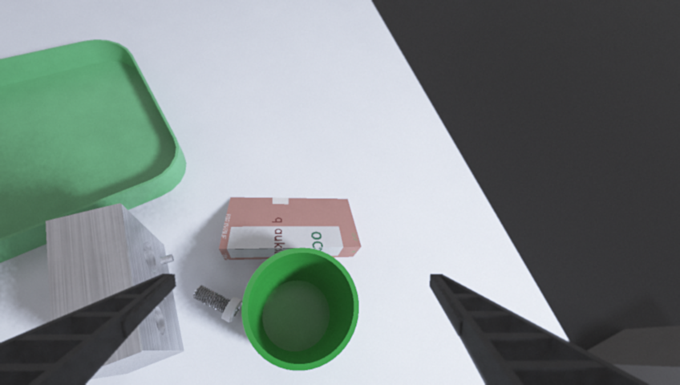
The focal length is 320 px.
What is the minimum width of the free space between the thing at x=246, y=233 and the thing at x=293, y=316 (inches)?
approx. 0.4 inches

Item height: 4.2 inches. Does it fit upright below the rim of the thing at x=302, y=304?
no

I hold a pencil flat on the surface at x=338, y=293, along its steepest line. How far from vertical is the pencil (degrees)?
approx. 6 degrees

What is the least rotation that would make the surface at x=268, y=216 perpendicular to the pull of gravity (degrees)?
approx. 29 degrees

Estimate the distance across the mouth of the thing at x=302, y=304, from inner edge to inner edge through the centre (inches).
approx. 2.3 inches

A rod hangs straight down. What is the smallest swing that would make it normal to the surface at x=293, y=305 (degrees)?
approx. 0 degrees

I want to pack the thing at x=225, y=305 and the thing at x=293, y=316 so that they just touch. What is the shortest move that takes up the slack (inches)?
approx. 0.4 inches

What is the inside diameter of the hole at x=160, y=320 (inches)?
approx. 0.6 inches

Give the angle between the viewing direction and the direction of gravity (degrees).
approx. 28 degrees

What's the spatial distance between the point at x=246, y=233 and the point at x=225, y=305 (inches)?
approx. 1.9 inches

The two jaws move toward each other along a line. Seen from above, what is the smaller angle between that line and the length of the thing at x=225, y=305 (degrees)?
approx. 25 degrees

